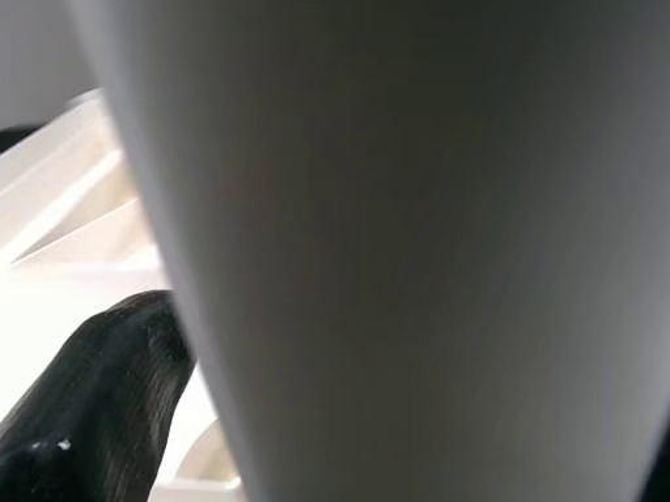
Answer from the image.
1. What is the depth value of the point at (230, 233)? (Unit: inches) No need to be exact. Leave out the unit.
2
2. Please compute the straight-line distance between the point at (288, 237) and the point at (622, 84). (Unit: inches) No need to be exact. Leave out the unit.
1
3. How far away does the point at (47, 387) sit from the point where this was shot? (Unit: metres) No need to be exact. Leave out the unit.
0.06
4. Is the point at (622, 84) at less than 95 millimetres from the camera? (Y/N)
Y
